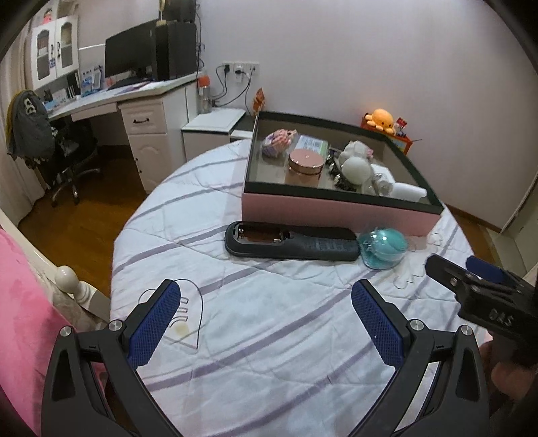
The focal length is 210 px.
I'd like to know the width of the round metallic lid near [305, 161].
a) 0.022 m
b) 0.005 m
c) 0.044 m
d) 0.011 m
c
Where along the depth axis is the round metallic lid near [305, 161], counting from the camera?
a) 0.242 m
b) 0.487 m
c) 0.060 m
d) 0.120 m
a
